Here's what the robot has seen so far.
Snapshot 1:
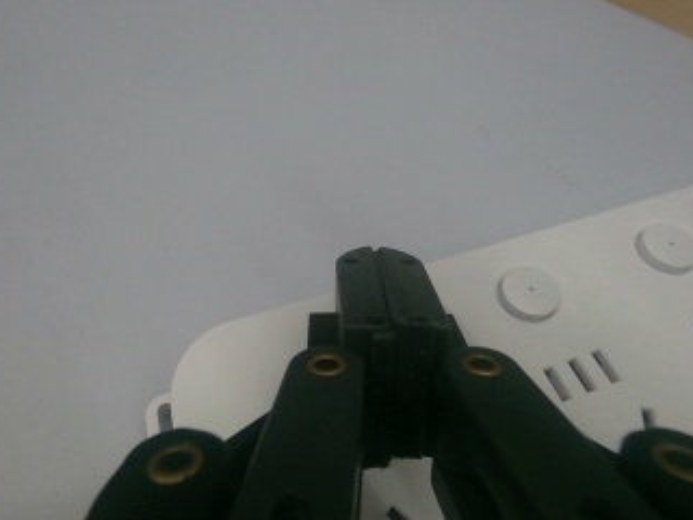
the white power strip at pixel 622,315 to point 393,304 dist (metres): 0.072
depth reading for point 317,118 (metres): 0.203
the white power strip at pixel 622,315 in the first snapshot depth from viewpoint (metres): 0.116
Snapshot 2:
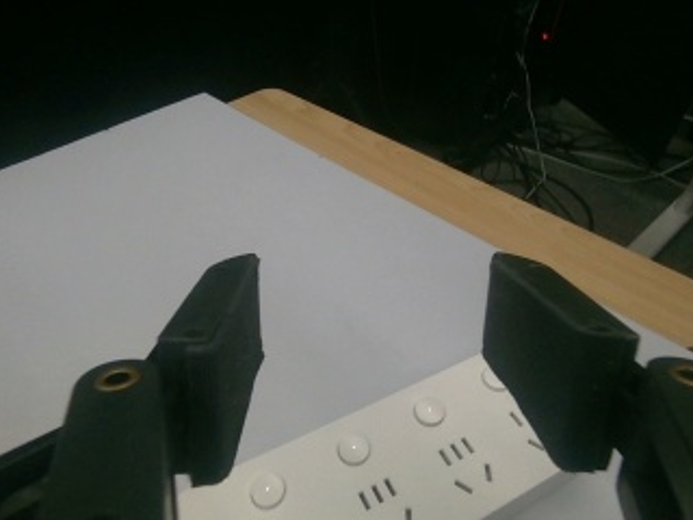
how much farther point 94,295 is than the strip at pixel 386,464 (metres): 0.103
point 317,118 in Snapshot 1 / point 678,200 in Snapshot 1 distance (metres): 0.133
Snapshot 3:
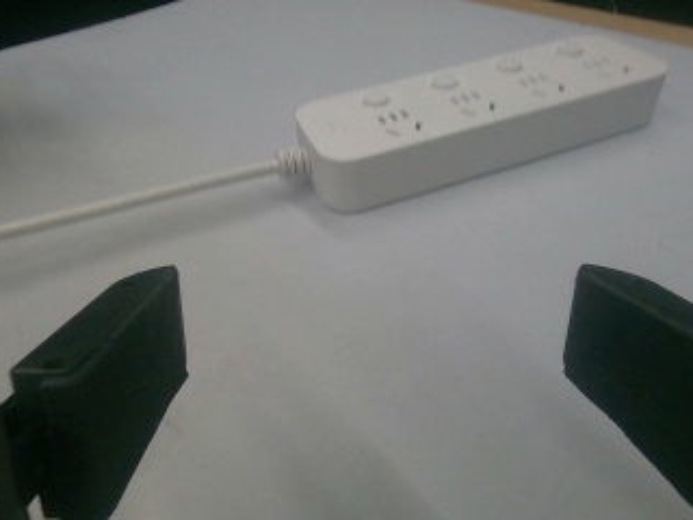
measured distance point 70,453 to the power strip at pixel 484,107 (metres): 0.235
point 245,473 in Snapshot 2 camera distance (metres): 0.204
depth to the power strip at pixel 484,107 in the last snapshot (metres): 0.242
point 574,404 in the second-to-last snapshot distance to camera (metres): 0.073
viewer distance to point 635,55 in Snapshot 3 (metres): 0.274
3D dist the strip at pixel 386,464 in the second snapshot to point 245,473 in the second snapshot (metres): 0.062
